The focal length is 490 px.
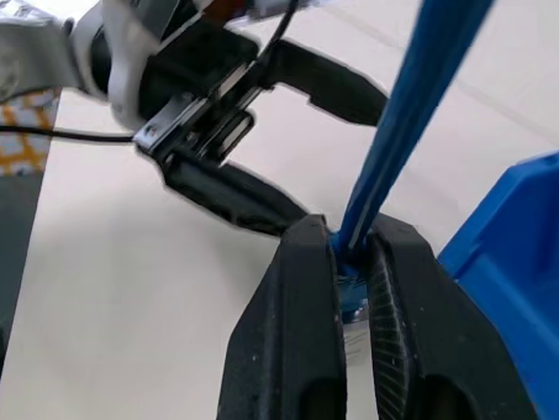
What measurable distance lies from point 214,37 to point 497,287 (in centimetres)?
16.4

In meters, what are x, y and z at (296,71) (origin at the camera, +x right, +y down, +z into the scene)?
(0.009, -0.072, 0.249)

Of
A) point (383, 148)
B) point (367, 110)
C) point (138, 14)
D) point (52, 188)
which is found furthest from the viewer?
point (52, 188)

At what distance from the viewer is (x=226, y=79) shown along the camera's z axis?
8.61 inches

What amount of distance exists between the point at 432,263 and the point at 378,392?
2.1 cm

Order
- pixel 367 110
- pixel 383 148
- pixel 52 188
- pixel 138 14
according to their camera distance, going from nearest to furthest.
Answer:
pixel 383 148 → pixel 138 14 → pixel 367 110 → pixel 52 188

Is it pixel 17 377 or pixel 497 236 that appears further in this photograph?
pixel 17 377

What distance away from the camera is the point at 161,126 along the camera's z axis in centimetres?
20.7

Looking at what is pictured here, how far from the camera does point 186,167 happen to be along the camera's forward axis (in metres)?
0.205

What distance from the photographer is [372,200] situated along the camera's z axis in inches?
2.95

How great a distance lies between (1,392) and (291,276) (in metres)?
0.260

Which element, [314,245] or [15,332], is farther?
[15,332]

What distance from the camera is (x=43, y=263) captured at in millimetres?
340

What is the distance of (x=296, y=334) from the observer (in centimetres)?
6.3

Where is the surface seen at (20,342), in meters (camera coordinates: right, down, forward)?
(-0.151, 0.077, 0.290)

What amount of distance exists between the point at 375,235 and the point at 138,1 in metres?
0.143

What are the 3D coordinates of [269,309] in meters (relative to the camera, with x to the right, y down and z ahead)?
(-0.001, 0.014, 0.068)

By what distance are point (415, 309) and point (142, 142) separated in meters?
0.161

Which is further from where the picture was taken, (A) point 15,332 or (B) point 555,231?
(A) point 15,332

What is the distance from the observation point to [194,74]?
0.211m

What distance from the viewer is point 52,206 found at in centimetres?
38.4

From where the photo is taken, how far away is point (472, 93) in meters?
0.416

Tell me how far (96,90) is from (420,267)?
231 millimetres
